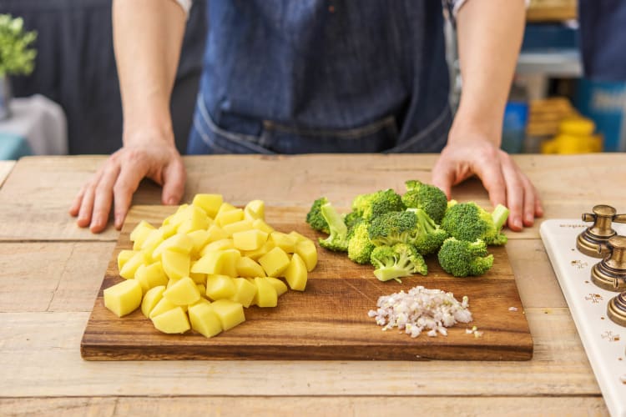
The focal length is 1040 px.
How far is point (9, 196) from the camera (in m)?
1.276
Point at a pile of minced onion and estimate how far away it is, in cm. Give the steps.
Position in the image: (421, 311)
Edge pixels: (367, 314), (469, 311)
Size in pixels = √((469 − 367)² + (314 − 311)²) = 102 px
Real size ≈ 9.7 cm
Depth = focal length × real size ÷ size in pixels = 1040 × 9.7 ÷ 102 = 98.9 cm
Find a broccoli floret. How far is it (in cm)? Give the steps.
Position in the image: (475, 223)
Edge pixels: (443, 218), (502, 226)
Size in pixels = √((502 − 443)² + (226 − 218)²) = 60 px
Real size ≈ 6.2 cm
Depth = focal length × real size ÷ size in pixels = 1040 × 6.2 ÷ 60 = 107.5 cm
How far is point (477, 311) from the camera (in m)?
1.009
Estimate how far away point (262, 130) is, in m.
1.482
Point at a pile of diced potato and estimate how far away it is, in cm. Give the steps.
Position in the image: (208, 266)
Edge pixels: (104, 289), (315, 246)
Size in pixels = √((315 − 104)² + (289 − 246)²) = 215 px
Real size ≈ 21.0 cm
Depth = focal length × real size ÷ size in pixels = 1040 × 21.0 ÷ 215 = 101.6 cm
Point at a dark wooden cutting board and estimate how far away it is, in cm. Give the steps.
Position in the image: (321, 316)
Edge pixels: (91, 316), (525, 316)
Size in pixels = 525 − 91 = 434 px
Real size ≈ 41.0 cm
Depth = focal length × real size ÷ size in pixels = 1040 × 41.0 ÷ 434 = 98.2 cm
